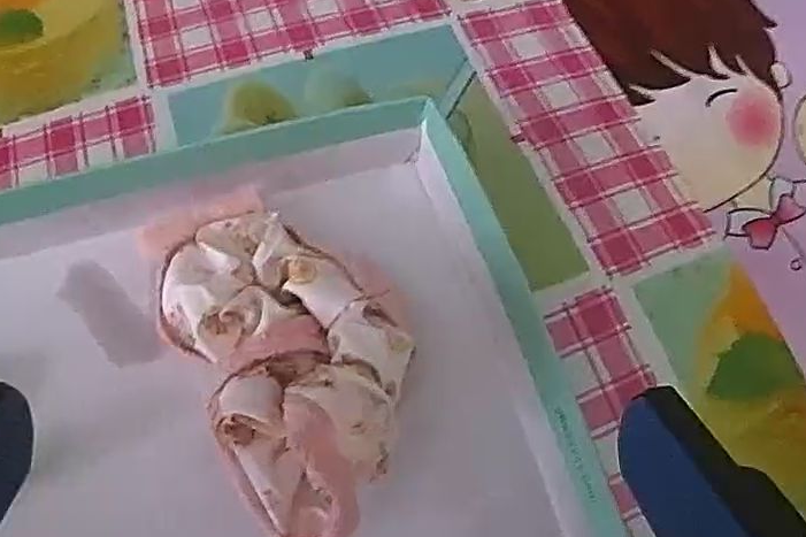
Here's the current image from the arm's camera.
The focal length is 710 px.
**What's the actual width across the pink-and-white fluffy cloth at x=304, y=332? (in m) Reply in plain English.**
Measured across, the pink-and-white fluffy cloth at x=304, y=332 comes to 0.056 m.

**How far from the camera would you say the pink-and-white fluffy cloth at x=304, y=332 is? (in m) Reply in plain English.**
The z-distance from the camera to the pink-and-white fluffy cloth at x=304, y=332 is 0.181 m.

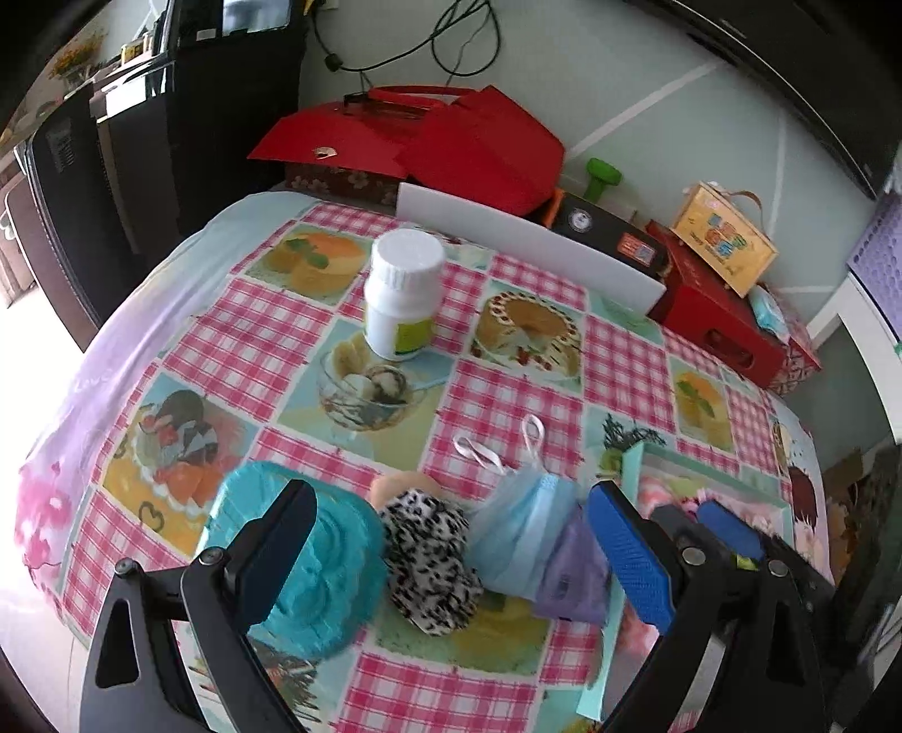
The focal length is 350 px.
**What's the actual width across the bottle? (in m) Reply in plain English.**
Measured across, the bottle comes to 0.057 m.

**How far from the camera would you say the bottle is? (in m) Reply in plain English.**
The z-distance from the camera to the bottle is 0.224 m.

